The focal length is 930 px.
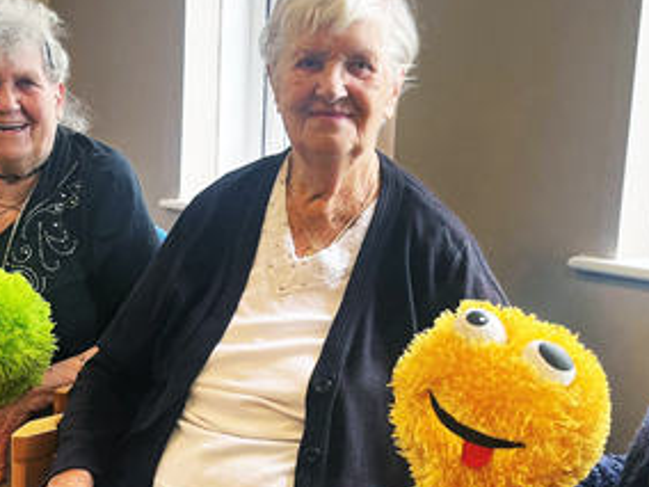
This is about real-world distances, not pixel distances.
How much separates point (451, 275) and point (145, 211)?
731 mm

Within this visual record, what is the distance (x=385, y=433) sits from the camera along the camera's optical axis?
1.26 meters

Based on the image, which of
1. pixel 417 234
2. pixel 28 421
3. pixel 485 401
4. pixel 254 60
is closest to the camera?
pixel 485 401

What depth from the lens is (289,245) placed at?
141 centimetres

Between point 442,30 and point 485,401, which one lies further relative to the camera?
point 442,30

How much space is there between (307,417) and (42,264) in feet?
2.36

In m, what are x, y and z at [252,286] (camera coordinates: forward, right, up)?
(1.42, -0.11, -0.07)

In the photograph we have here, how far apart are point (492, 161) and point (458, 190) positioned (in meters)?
0.09

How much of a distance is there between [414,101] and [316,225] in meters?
0.46

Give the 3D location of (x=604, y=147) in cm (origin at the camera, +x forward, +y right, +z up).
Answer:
(147, 43, 15)

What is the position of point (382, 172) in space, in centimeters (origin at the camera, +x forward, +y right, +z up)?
(142, 9, 11)

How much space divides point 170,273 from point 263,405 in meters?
0.30

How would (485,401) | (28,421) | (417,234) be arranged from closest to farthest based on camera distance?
(485,401), (417,234), (28,421)

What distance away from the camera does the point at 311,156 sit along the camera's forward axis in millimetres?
1383

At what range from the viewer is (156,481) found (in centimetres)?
134

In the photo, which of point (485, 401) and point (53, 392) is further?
point (53, 392)

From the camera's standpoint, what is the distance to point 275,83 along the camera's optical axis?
1.45 meters

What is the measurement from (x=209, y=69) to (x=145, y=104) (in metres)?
0.22

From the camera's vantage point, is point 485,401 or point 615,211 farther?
point 615,211

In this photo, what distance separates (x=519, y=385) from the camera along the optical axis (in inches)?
34.1

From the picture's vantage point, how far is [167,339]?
1.46 m

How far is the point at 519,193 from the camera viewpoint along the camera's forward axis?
5.25ft

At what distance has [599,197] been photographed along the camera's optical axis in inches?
58.5
